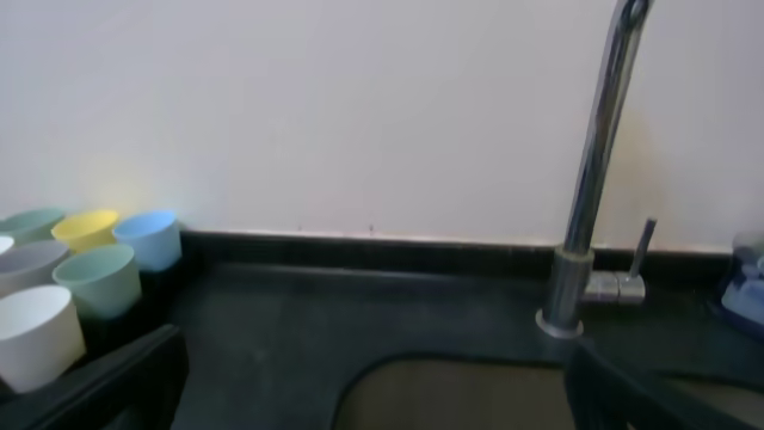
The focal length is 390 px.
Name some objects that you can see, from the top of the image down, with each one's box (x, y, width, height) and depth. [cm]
chrome faucet: [536, 0, 118, 338]; 38.9 cm
light green cup: [0, 208, 64, 38]; 53.6 cm
yellow cup: [51, 209, 67, 44]; 52.0 cm
blue cup: [112, 210, 69, 62]; 48.9 cm
clear blue plastic container: [709, 232, 55, 110]; 41.6 cm
light purple cup: [0, 240, 70, 57]; 44.2 cm
light green cup: [53, 244, 89, 76]; 40.1 cm
white cup: [0, 285, 86, 108]; 33.7 cm
sink: [334, 360, 430, 70]; 36.4 cm

